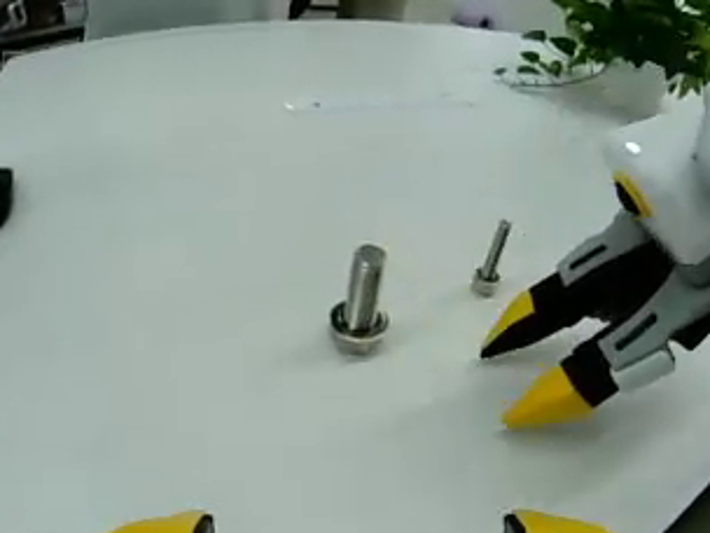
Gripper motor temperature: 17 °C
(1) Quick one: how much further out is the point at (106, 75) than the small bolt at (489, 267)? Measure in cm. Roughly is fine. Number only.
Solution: 34
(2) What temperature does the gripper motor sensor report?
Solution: The gripper motor temperature is 17 °C.
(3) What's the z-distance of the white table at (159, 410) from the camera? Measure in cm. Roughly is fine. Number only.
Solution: 25
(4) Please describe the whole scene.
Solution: Two silver metal bolts, one larger than the other, stand on their heads on a white table. A gripper with yellow-tipped fingers reaches in from the right, and two more yellow tips show at the bottom edge. Green leaves are visible in the upper right corner.
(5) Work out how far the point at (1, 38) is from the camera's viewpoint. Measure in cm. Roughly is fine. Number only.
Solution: 277
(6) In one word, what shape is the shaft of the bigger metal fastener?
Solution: Cylindrical
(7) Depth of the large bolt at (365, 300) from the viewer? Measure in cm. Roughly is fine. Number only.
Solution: 28
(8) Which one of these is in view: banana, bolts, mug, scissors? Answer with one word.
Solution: Bolts
